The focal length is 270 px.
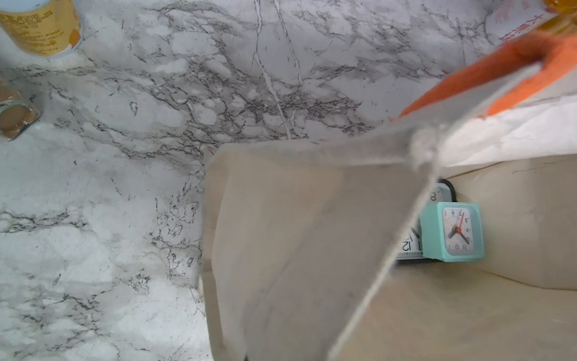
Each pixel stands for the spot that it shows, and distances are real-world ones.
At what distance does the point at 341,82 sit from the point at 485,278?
0.29m

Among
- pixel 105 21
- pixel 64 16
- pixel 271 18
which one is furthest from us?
pixel 271 18

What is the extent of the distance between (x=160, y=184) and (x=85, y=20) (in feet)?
0.67

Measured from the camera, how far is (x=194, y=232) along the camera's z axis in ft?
0.95

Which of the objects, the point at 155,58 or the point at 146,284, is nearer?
the point at 146,284

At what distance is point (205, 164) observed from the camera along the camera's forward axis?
1.018 ft

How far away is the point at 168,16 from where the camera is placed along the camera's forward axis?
0.34 meters

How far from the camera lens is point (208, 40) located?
13.67 inches

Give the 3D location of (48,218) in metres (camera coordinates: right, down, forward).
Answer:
(-0.240, 0.036, 0.246)

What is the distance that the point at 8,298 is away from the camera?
0.727ft

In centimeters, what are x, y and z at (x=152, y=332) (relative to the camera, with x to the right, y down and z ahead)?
(-13.7, 14.4, 25.5)

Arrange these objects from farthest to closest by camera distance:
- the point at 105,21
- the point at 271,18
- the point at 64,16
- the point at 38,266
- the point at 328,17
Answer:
the point at 328,17 → the point at 271,18 → the point at 105,21 → the point at 64,16 → the point at 38,266

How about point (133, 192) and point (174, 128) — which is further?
point (174, 128)

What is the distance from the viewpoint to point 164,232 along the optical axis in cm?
27.9

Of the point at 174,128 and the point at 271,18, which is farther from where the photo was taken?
the point at 271,18

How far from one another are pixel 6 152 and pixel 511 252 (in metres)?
0.55

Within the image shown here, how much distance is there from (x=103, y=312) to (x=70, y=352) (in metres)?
0.04

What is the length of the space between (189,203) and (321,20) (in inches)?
12.60

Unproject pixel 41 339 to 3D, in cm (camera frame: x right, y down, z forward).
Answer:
(-22.9, 13.8, 22.3)

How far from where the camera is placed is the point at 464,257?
0.34 meters

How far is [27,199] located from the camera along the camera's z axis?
24.3 cm

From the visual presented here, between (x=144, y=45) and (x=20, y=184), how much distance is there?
197mm

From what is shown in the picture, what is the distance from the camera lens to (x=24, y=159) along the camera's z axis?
0.25 m
